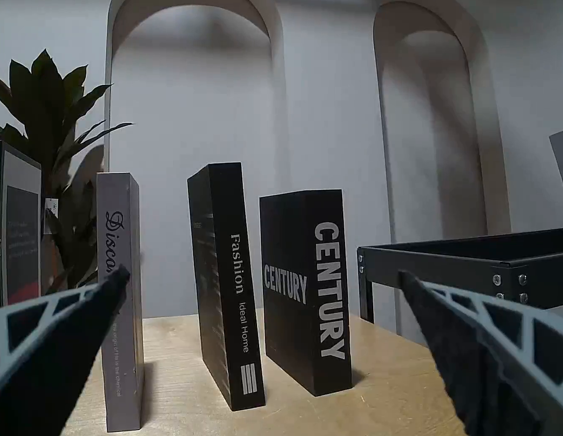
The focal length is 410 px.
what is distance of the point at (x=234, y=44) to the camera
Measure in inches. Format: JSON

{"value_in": 77.2}

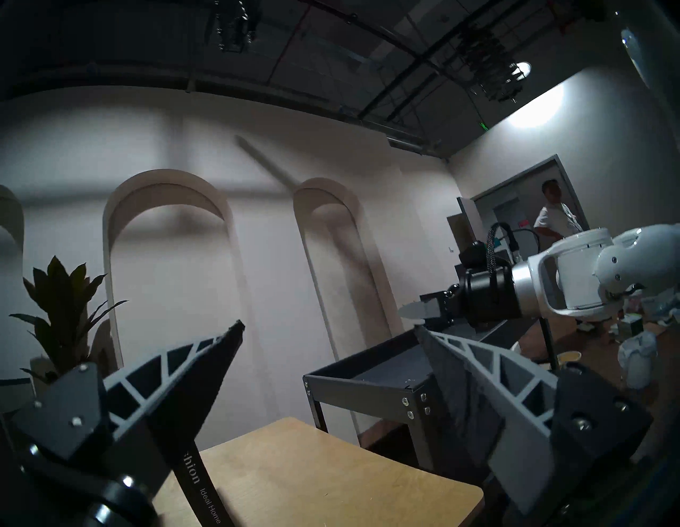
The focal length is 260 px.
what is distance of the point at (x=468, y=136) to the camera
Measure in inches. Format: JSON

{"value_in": 181.6}

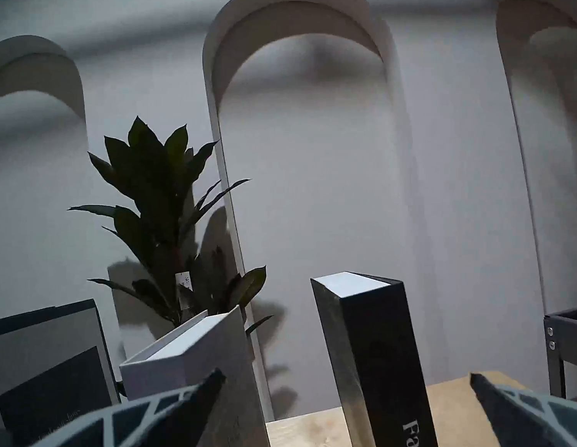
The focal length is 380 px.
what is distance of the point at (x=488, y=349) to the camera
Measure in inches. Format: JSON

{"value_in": 57.1}

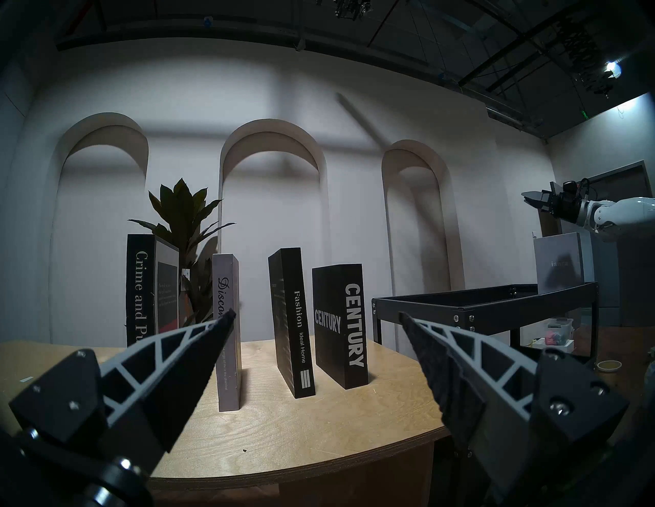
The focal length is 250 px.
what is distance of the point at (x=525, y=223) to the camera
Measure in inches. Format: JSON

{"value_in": 114.4}

